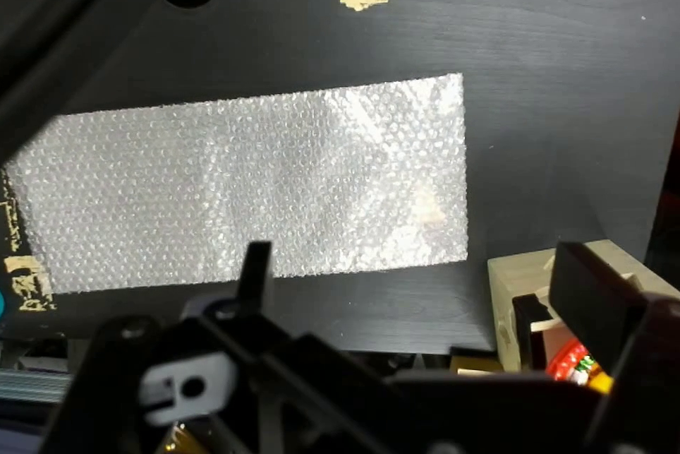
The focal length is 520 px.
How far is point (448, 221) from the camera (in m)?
0.606
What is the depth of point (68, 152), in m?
0.583
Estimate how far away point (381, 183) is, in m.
0.589
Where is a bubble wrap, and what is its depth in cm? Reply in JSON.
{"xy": [322, 170], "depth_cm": 58.3}
